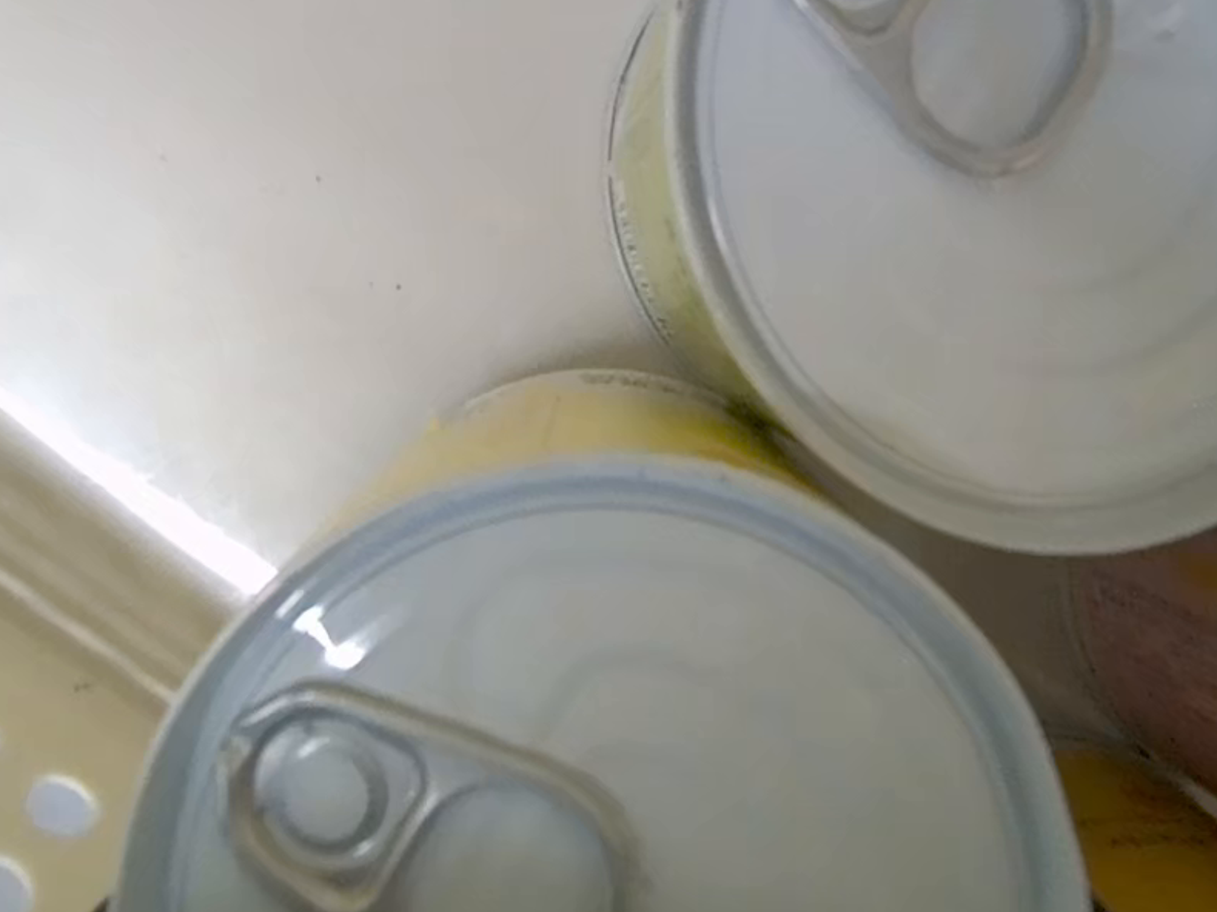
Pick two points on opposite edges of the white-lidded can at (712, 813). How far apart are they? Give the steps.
Actual size ≈ 6.9 cm
Edge pixels: (136, 813), (1069, 813)
Size in the image = 1069 − 136 = 933 px
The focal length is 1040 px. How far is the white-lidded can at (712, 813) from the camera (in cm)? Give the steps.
Distance from the camera = focal length × actual size ÷ size in the image = 1040 × 6.9 ÷ 933 = 7.7 cm
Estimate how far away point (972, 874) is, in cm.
7.7
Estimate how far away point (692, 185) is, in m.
0.09
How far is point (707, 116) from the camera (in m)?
0.09
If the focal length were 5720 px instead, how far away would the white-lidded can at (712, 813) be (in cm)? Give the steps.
Distance from the camera = focal length × actual size ÷ size in the image = 5720 × 6.9 ÷ 933 = 42.3 cm
